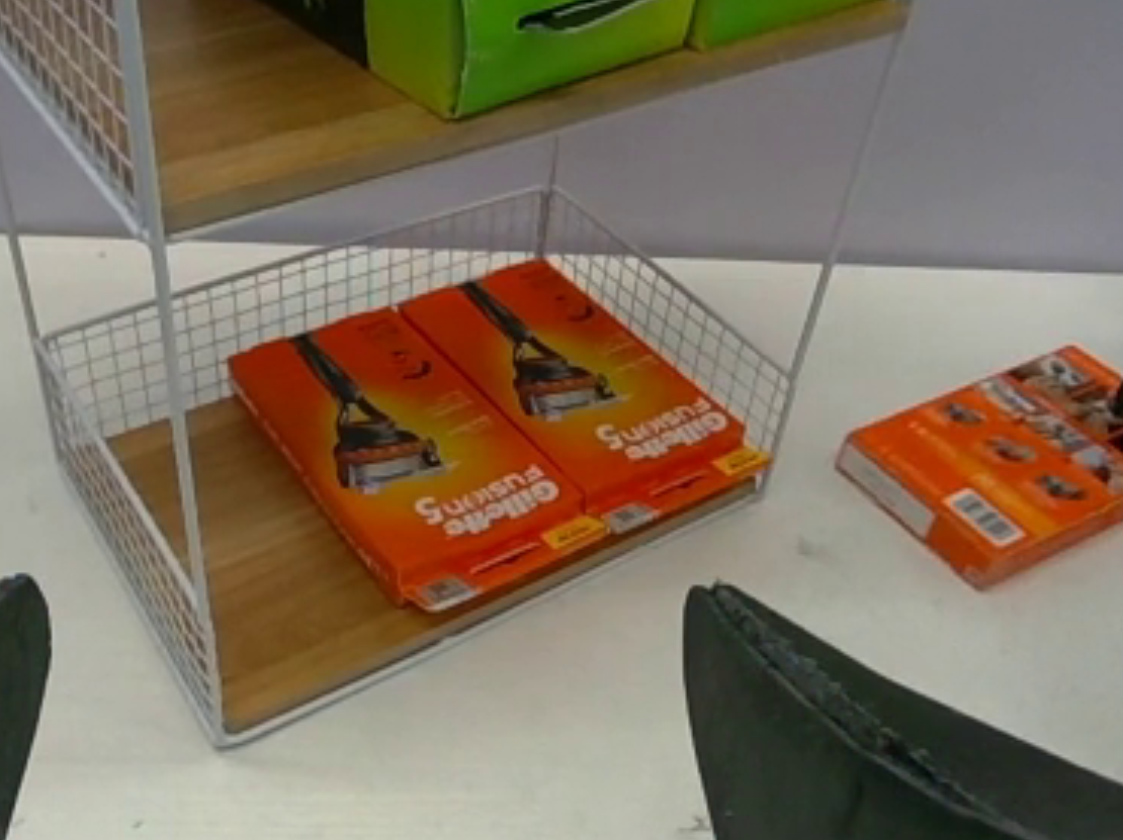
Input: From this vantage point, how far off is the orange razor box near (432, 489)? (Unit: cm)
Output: 54.7
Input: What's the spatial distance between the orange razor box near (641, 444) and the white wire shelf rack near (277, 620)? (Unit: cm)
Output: 19.3
